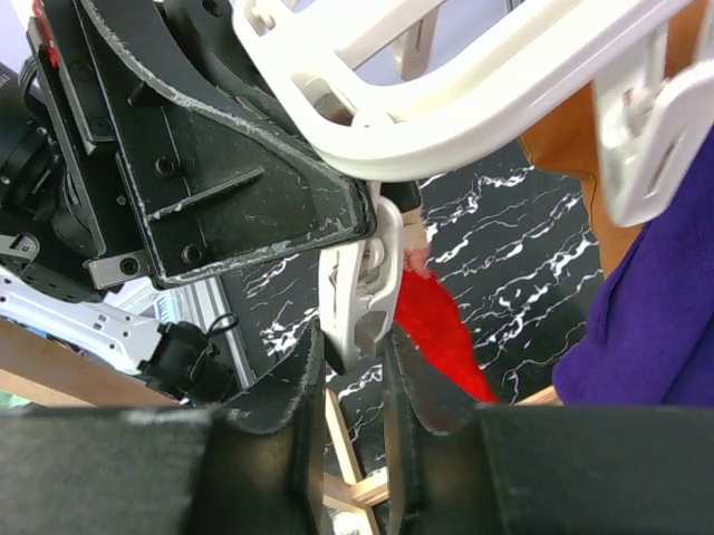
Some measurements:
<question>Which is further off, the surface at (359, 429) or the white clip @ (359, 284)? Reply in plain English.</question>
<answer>The surface at (359, 429) sits farther back.</answer>
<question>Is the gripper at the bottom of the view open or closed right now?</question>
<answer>Nearly closed, gripping a white piece</answer>
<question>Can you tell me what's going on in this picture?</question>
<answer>A gripper holds a white plastic piece hanging beneath a white frame, with another black robotic gripper beside it and red, purple and brown fabric nearby above a black surface with white veins.</answer>
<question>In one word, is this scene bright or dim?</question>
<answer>Bright</answer>
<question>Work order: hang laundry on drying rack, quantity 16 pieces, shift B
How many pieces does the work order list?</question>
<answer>The work order lists 16 pieces.</answer>
